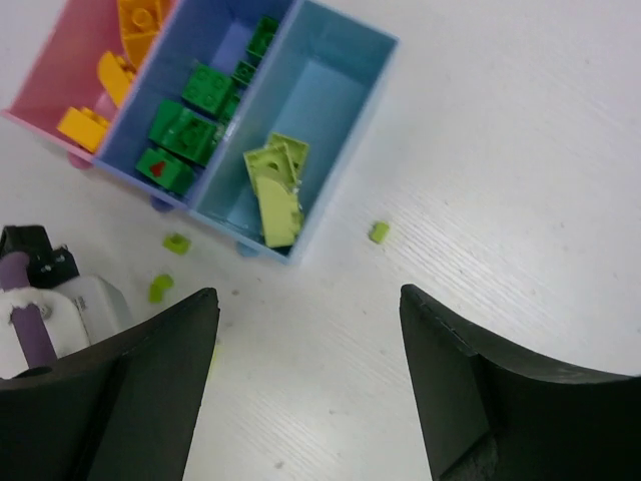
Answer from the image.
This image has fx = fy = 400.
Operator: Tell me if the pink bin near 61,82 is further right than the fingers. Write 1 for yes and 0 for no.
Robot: 0
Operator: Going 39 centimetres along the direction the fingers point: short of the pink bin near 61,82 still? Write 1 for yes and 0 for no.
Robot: 0
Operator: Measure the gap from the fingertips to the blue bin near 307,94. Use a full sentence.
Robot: Distance from the claw tips to the blue bin near 307,94 is estimated at 23.0 centimetres.
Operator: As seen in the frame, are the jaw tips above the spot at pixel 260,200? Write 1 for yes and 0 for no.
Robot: 0.
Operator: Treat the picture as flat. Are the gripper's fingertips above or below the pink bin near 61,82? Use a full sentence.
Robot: The gripper's fingertips appear below the pink bin near 61,82 in the picture.
